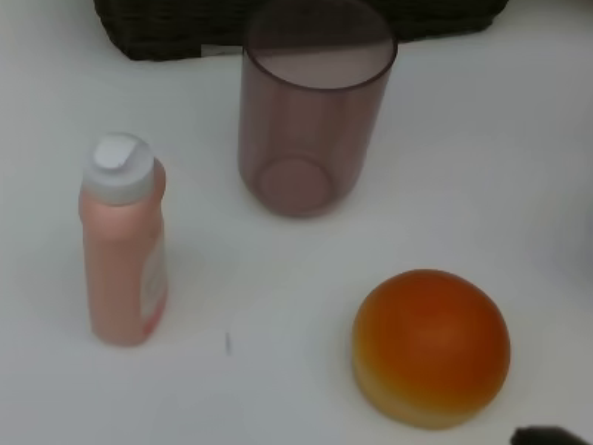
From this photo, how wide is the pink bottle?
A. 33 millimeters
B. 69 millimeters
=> A
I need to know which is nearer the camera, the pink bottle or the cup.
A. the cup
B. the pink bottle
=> B
